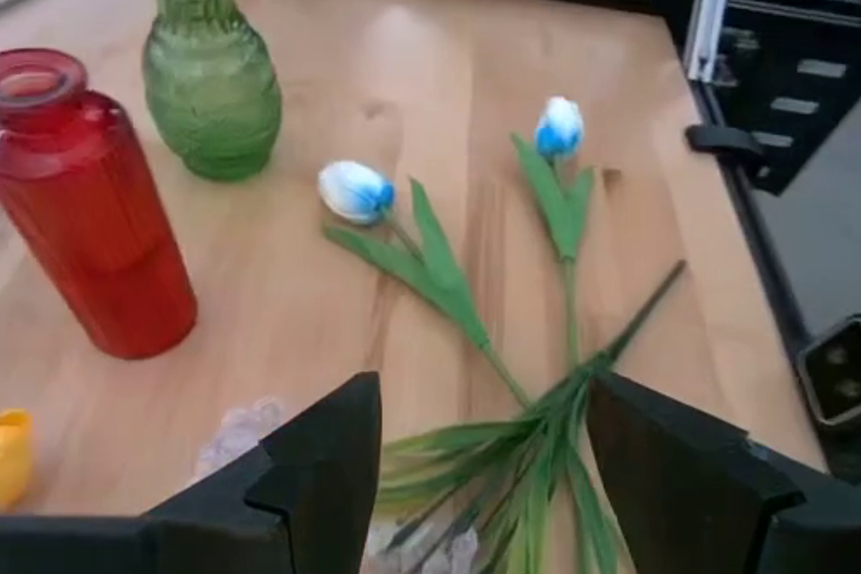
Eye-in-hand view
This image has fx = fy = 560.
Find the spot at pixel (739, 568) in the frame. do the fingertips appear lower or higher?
Higher
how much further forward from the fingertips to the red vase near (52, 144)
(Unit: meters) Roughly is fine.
0.10 meters
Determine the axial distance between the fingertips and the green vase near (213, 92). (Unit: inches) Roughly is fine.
9 inches
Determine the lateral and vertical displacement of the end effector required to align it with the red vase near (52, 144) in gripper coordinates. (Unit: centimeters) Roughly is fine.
Left 14 centimeters, up 4 centimeters
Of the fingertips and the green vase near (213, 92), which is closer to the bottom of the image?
The fingertips
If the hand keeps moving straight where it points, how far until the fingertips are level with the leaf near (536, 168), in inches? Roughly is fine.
11 inches
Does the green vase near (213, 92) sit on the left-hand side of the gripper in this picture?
Yes
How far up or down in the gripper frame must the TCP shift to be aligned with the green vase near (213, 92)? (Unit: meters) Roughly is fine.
Up 0.06 meters
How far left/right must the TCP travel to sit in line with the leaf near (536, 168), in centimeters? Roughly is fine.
Right 6 centimeters
